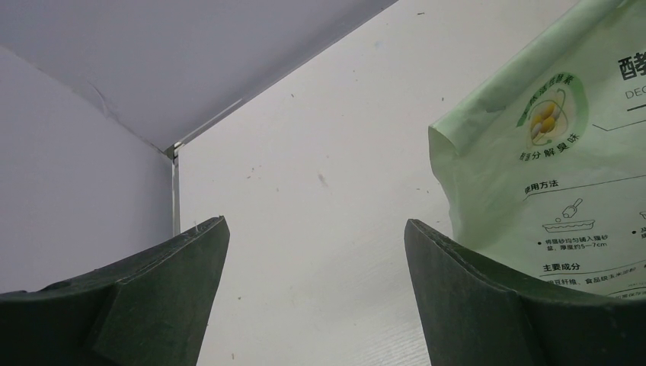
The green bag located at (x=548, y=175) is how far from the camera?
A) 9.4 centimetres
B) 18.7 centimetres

B

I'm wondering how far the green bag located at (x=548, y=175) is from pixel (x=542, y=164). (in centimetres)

0.7 centimetres

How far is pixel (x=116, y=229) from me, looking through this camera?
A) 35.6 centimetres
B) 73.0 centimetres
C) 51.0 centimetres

C

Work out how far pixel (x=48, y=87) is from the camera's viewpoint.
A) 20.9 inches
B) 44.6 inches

A

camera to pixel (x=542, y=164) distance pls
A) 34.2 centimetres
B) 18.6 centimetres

B

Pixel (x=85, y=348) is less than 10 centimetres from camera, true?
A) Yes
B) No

A

